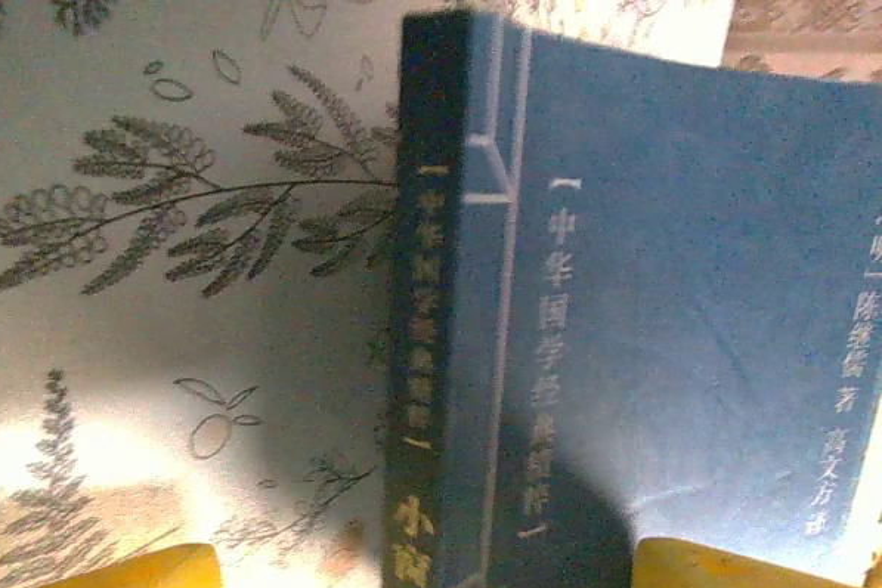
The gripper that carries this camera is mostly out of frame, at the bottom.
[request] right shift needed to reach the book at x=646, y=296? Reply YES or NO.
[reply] YES.
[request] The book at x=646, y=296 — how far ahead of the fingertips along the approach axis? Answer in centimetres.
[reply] Roughly 0.7 cm.
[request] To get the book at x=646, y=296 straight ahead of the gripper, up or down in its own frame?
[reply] Up.
